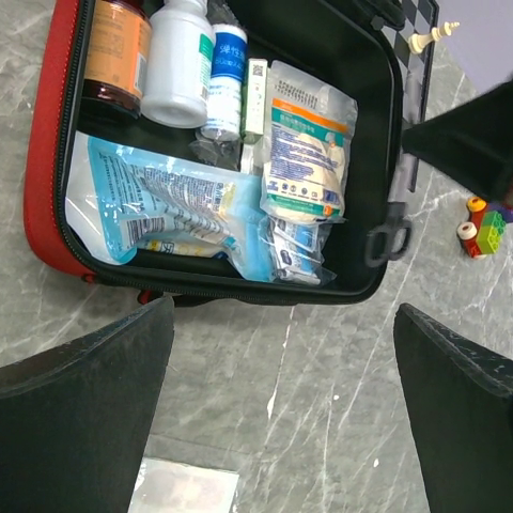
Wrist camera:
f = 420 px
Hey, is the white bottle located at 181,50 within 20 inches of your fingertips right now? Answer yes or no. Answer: Yes
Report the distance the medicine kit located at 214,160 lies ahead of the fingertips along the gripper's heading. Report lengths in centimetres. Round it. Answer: Roughly 18 centimetres
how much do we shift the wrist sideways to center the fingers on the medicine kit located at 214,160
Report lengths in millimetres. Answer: 62 millimetres left
